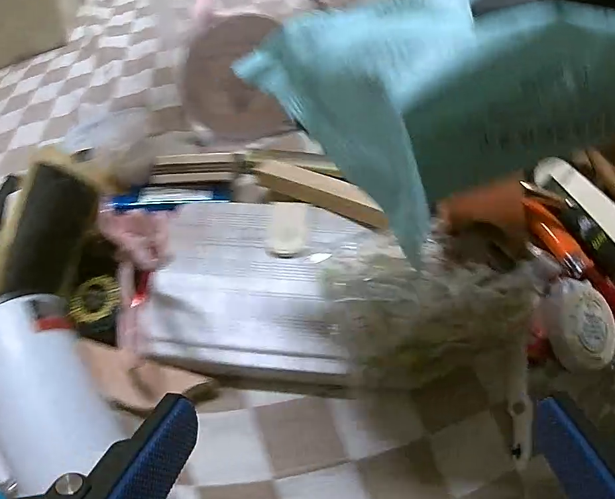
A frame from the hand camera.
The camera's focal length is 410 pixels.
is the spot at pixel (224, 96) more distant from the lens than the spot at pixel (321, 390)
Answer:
Yes
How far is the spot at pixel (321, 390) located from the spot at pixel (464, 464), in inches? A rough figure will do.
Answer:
3
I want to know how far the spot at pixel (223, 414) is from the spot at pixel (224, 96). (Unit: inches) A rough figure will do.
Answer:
8
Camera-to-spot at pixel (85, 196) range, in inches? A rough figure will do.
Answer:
8
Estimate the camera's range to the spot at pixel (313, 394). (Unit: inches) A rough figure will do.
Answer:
8
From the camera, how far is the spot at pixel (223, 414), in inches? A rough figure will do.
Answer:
8
